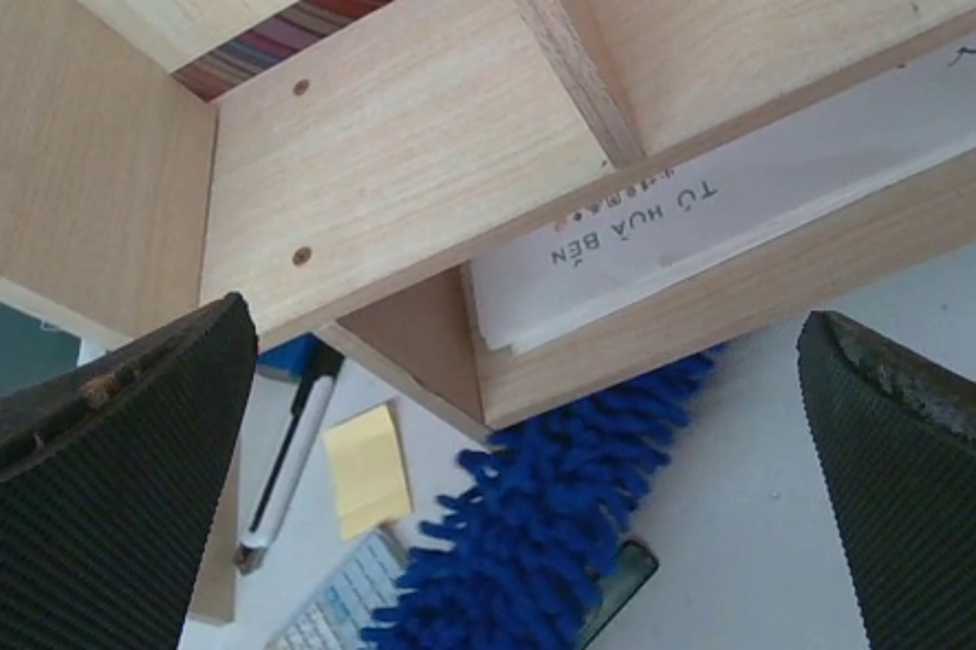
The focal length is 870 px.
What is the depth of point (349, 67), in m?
0.383
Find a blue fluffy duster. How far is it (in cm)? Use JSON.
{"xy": [481, 631], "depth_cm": 36.9}
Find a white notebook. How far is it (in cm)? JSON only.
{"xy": [961, 98], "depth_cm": 36.5}
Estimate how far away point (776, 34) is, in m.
0.286
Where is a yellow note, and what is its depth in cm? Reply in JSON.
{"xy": [369, 483], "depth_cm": 56.2}
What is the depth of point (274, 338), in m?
0.324
